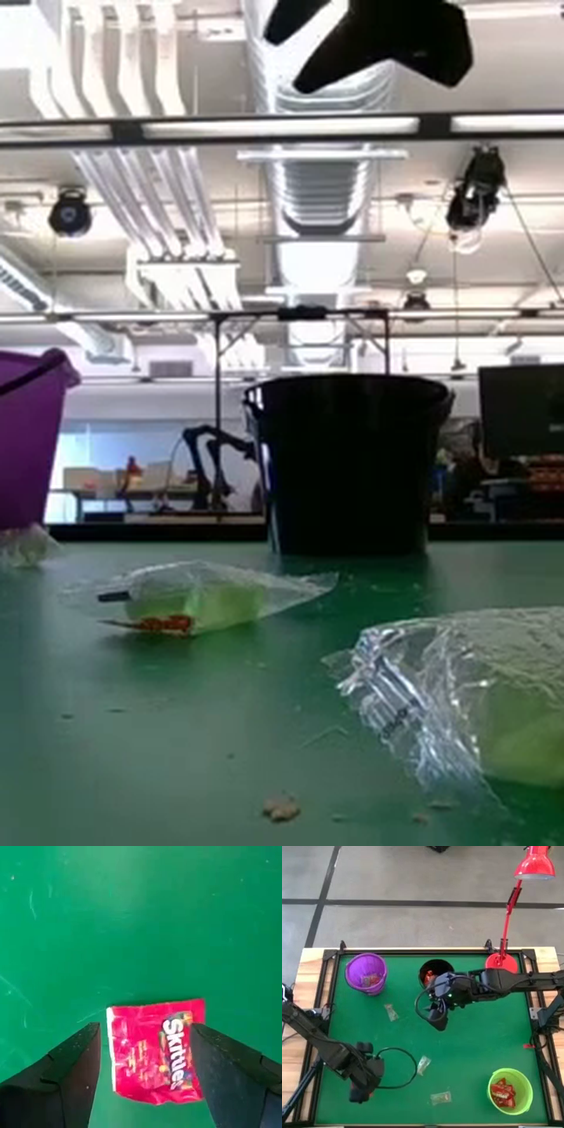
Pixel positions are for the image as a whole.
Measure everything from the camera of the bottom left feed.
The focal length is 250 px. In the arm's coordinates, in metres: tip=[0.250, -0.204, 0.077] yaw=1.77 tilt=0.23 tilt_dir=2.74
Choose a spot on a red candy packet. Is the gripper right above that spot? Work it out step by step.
Red candy packet: pixel (156, 1050)
Where the gripper would land: (123, 997)
Offset right in the picture ≈ 0.024 m
Offset up in the picture ≈ -0.039 m
Picture right, in the arm's axes = (cos(yaw), sin(yaw)) = (cos(1.77), sin(1.77)) = (-0.198, 0.980)
Picture up, in the arm's axes = (-sin(yaw), cos(yaw)) = (-0.980, -0.198)
Move = offset right × picture right + offset up × picture up = 0.024 × (-0.198, 0.980) + (-0.039) × (-0.980, -0.198) = (0.033, 0.031) m
New position = tip + move = (0.250, -0.204) + (0.033, 0.031) = (0.283, -0.173) m
Length of the move = √(0.033² + 0.031²) = 0.045 m
Lined up (within 0.02 m)? 0.045 ≥ 0.02, so no
